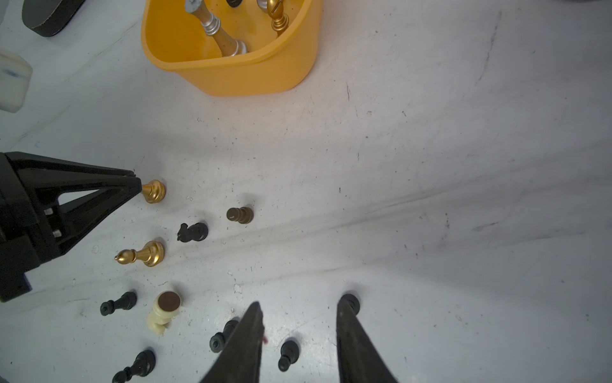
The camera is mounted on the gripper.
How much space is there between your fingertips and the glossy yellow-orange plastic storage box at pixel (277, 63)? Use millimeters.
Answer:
165 mm
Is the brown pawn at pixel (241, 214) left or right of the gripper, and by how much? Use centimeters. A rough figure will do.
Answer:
5 cm left
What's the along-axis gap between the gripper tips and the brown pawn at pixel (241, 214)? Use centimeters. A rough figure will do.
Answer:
10 cm
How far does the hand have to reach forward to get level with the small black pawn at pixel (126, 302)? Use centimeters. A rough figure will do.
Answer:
9 cm
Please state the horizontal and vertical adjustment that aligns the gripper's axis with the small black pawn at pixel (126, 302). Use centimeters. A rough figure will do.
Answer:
18 cm left, then 11 cm down
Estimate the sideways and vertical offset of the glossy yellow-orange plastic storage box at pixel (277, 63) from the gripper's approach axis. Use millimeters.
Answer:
18 mm left, then 97 mm up
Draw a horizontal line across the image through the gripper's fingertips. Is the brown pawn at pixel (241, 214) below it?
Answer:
no
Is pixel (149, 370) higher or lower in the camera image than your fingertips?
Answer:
lower
